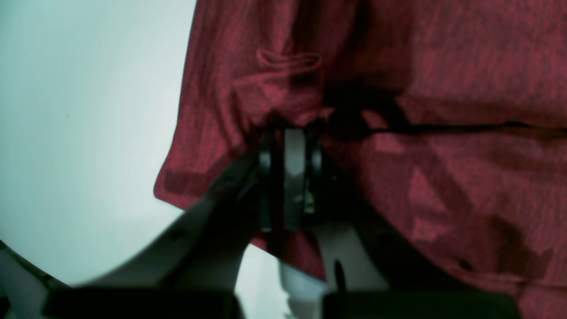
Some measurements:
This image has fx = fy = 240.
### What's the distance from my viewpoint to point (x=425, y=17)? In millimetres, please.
101 mm

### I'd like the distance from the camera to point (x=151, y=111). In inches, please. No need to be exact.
6 in

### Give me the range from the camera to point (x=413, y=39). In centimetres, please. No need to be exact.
10 cm

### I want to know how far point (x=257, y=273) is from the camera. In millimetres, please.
149 mm

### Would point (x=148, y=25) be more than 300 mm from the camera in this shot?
no

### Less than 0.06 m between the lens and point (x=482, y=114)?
no

